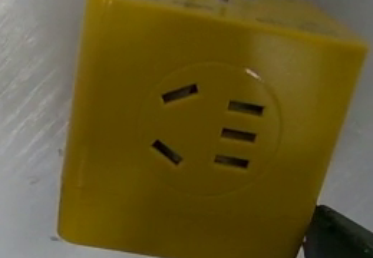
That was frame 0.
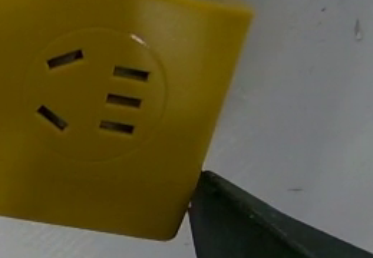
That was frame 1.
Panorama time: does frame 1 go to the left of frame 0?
no
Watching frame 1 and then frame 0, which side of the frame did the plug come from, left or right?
left
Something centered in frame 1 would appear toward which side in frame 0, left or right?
right
